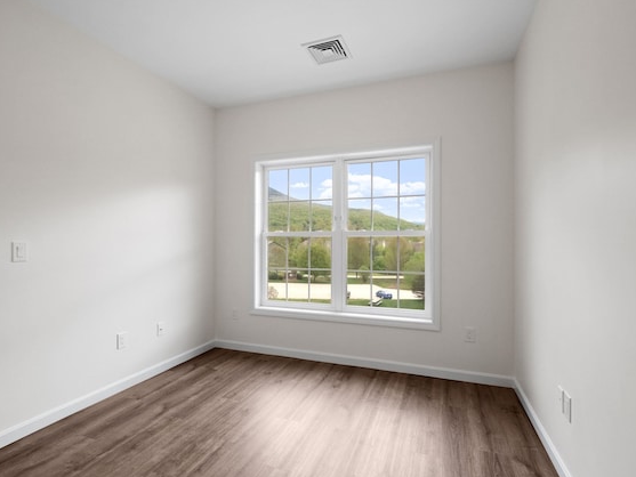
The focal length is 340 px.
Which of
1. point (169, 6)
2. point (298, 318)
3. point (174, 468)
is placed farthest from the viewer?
point (298, 318)

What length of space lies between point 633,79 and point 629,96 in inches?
2.1

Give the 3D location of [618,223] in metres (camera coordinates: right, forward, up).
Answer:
(1.08, 1.24, 0.05)

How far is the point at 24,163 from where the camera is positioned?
2.12 meters

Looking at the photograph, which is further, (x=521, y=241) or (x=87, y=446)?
(x=521, y=241)

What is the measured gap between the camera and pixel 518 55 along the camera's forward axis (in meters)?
2.66

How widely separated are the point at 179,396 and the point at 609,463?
8.48ft

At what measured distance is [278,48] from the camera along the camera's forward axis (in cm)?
269

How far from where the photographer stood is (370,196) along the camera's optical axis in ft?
11.2

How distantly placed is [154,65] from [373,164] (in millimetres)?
2151

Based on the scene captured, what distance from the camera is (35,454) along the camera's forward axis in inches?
75.3

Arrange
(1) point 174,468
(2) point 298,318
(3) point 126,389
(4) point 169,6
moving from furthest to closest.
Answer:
1. (2) point 298,318
2. (3) point 126,389
3. (4) point 169,6
4. (1) point 174,468

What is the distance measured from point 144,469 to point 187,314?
1.80 m

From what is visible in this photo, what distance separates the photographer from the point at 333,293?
3.50 meters

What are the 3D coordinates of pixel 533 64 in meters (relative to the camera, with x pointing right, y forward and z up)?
(1.41, 2.27, 1.14)

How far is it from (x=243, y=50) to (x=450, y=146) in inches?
74.5

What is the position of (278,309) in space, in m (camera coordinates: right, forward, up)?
(-0.42, 3.62, -0.75)

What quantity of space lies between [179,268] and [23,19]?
6.97ft

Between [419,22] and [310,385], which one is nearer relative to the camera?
[419,22]

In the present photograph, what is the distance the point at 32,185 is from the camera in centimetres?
216

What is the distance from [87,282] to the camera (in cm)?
248

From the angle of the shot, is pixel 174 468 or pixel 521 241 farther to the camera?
pixel 521 241

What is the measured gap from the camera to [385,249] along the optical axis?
3.36m
